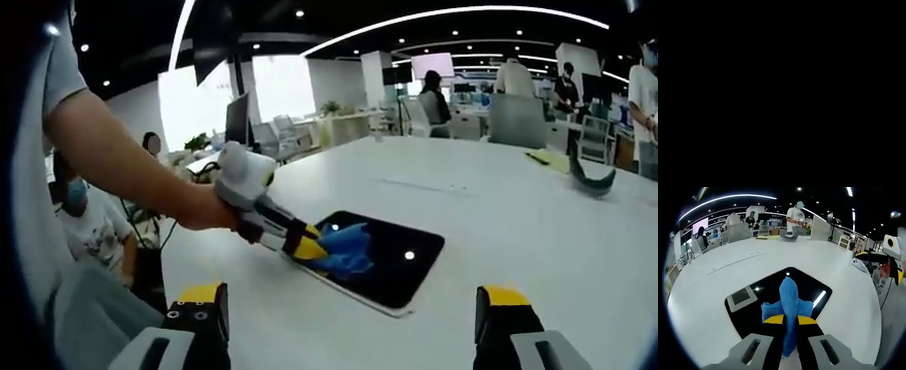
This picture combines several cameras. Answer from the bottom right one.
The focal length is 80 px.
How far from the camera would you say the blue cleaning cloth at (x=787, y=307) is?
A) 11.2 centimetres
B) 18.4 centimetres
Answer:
A
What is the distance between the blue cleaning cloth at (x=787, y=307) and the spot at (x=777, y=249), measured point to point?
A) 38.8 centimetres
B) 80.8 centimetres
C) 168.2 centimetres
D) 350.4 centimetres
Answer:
A
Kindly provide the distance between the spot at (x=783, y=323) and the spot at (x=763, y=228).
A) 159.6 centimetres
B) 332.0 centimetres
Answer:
B
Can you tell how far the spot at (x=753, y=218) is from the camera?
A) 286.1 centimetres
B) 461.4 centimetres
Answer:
A
